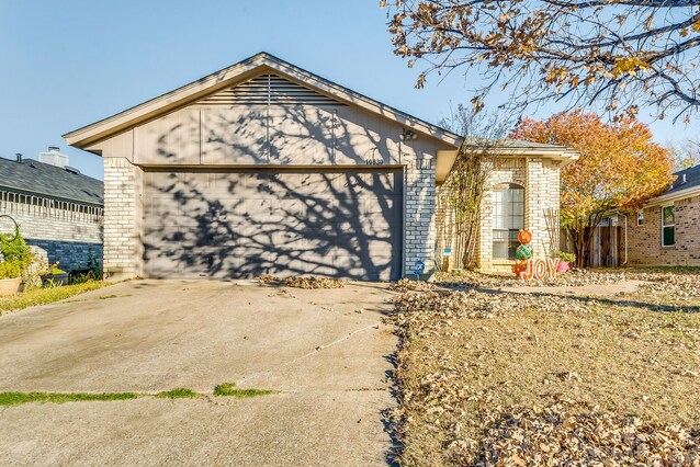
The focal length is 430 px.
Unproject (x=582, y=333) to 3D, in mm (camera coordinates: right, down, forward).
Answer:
(2785, 1205, 5149)

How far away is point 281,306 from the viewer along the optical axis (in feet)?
23.1

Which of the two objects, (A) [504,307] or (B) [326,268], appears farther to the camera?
(B) [326,268]

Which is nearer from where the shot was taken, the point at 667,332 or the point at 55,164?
the point at 667,332

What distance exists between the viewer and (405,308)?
6.75 metres

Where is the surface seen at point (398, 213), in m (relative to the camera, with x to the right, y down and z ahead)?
(1.13, -0.47, 9.95)

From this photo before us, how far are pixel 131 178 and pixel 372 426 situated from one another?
861 centimetres

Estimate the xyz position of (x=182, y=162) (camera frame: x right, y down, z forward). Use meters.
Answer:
(-3.77, -1.59, 9.65)

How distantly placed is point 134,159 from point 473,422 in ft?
30.1

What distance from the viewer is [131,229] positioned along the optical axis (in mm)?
9554

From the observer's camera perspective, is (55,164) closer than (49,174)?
No

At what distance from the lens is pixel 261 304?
7183 mm

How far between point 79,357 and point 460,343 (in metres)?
4.22

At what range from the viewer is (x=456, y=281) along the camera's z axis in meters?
10.3

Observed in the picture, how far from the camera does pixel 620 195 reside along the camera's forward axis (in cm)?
1872

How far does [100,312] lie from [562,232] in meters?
21.0

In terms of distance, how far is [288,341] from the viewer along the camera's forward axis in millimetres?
5285

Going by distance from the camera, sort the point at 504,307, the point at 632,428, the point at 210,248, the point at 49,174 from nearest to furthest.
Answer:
the point at 632,428 → the point at 504,307 → the point at 210,248 → the point at 49,174

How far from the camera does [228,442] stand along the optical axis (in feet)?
9.70

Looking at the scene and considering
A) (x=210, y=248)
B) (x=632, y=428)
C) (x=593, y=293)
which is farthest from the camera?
(x=210, y=248)

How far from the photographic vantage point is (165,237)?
9.89 metres

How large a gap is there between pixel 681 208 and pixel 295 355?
64.4 feet

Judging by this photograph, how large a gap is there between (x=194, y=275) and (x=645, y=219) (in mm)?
21189
